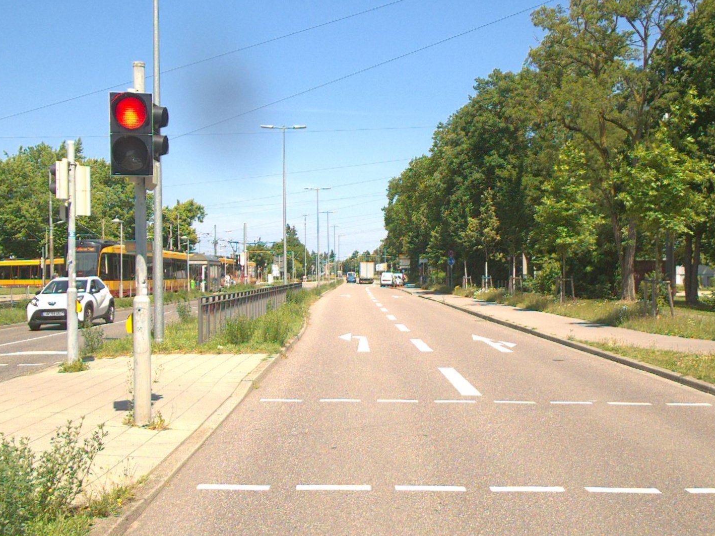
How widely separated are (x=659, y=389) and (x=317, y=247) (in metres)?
60.8

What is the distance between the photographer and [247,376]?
11.1 metres

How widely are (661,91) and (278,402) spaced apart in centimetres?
3189

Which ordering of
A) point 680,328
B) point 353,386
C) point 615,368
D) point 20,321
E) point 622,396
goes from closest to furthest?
point 622,396, point 353,386, point 615,368, point 680,328, point 20,321

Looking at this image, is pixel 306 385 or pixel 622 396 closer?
pixel 622 396

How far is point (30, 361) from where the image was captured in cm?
1520

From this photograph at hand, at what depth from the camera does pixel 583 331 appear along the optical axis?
2008cm

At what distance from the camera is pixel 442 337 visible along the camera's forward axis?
1990 centimetres

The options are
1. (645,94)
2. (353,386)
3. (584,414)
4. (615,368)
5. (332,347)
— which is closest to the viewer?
(584,414)

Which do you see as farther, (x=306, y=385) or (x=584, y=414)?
(x=306, y=385)

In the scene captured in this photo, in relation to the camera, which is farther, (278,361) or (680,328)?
(680,328)

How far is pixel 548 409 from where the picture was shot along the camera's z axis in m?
9.18

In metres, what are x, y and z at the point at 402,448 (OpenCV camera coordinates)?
(0.40, 1.53, 7.21)

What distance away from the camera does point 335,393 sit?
10.3 meters

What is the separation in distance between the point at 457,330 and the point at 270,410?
13684 millimetres

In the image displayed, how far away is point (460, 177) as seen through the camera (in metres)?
60.1

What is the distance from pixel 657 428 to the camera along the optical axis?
8133 millimetres

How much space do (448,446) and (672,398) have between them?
4.23 m

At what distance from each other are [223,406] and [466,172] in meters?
52.3

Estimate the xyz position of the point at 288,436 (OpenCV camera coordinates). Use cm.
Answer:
(-64, 151, 766)

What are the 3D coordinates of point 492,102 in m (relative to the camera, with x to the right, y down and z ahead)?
(9.82, -11.47, 59.08)

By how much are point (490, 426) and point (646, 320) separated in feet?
46.7

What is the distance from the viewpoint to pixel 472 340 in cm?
1872
